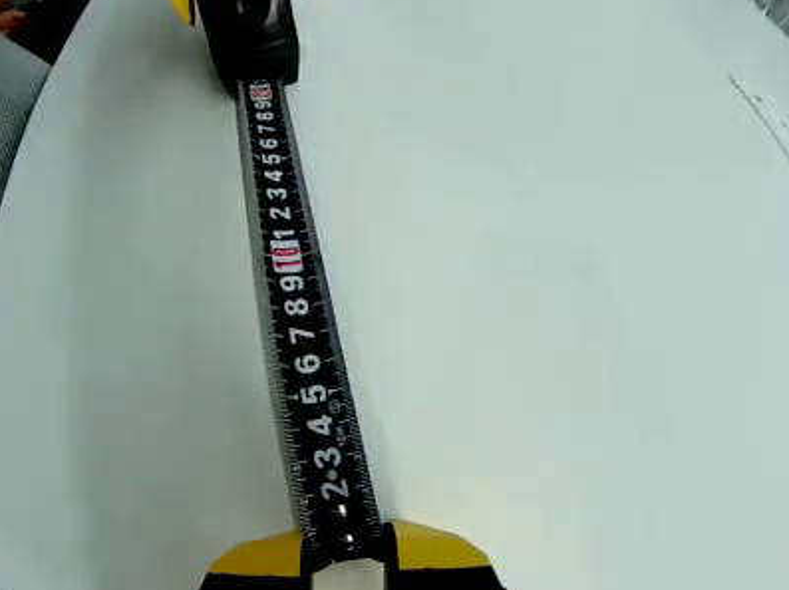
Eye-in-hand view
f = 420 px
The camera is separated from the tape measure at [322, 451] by 121 millimeters.
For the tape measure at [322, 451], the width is 24 millimeters.
